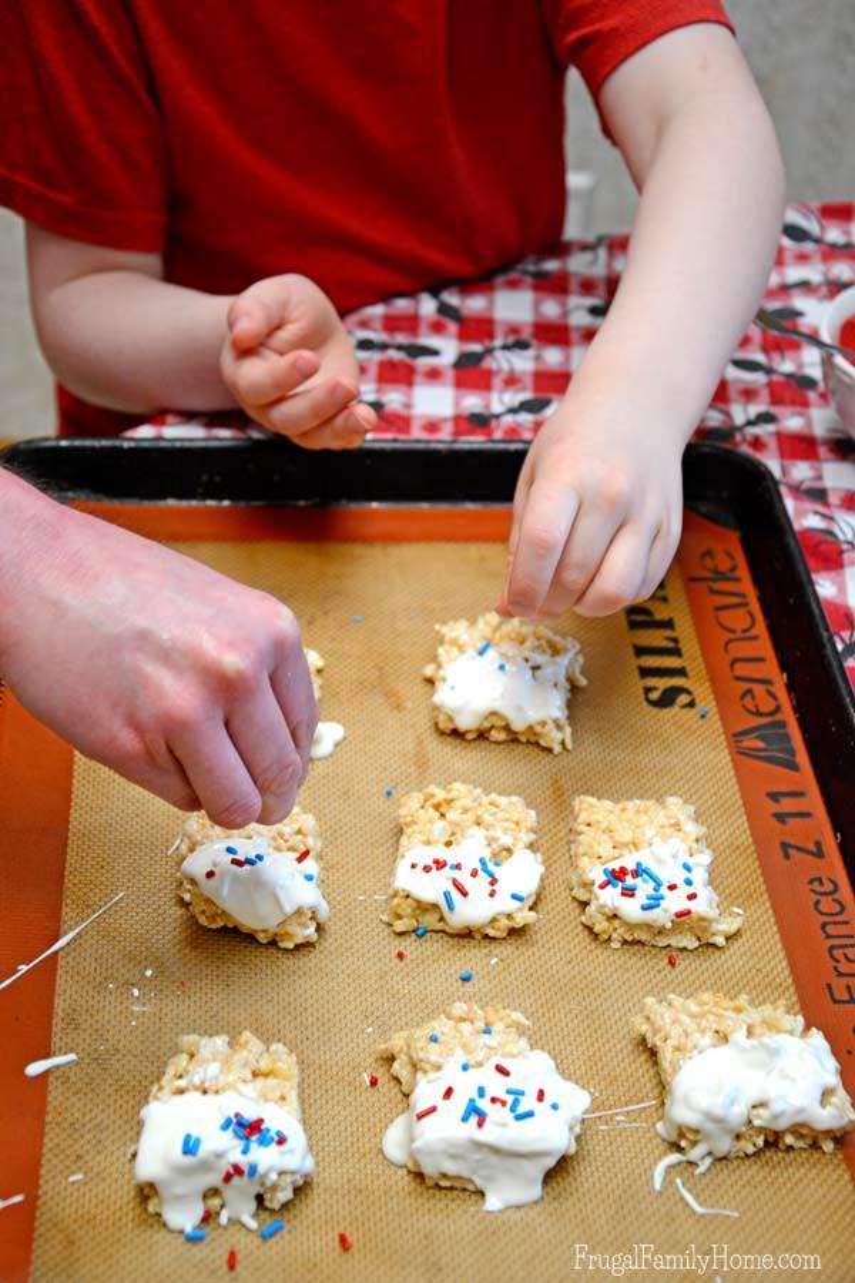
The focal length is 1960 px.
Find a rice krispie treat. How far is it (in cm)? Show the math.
Position in the image: (480, 1105)
Edge pixels: (418, 1028), (542, 1192)
Size in the image = √((542 − 418)² + (1192 − 1028)²) = 206 px
Real size ≈ 6.3 cm
Depth = focal length × real size ÷ size in the image = 1960 × 6.3 ÷ 206 = 59.9 cm
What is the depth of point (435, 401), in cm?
78.9
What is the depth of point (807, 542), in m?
0.74
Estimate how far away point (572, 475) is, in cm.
65.0
